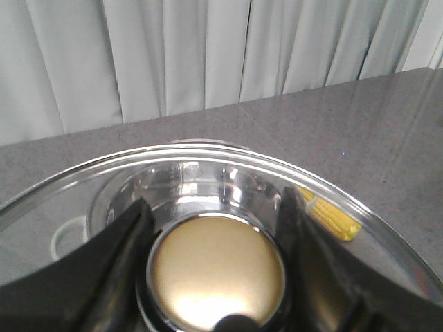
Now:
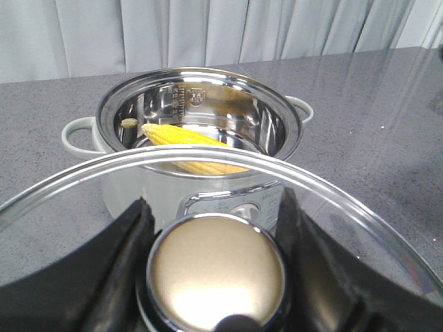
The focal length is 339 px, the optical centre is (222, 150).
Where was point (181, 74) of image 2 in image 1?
hidden
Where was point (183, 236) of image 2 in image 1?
moved
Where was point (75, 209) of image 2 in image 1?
hidden
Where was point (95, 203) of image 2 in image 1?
hidden
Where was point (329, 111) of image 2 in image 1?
[336, 156]
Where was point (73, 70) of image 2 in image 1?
[68, 126]
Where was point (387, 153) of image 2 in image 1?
[400, 208]
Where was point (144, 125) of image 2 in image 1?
hidden
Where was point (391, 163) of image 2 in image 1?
[405, 220]
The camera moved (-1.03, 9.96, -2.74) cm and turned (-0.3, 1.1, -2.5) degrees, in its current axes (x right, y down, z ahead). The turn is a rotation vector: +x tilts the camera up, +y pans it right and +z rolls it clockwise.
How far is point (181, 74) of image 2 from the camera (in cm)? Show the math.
Same point in image 1: hidden, so can't triangulate
Estimated depth ≈ 47.9 cm
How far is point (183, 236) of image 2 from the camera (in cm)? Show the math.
Same point in image 1: it moved, so can't triangulate
Estimated depth ≈ 10.1 cm
